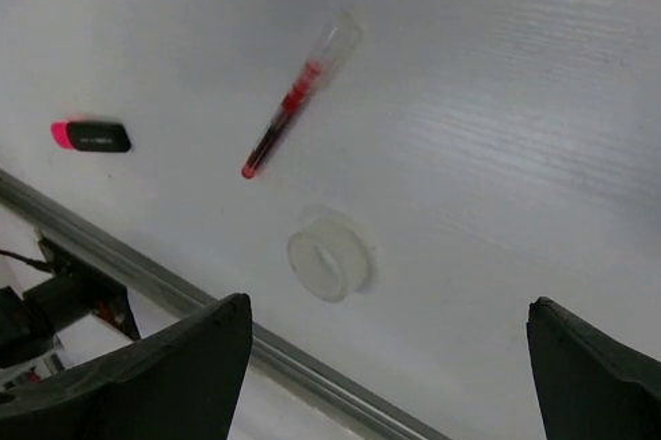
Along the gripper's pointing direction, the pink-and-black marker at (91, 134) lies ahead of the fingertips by 10.5 inches.
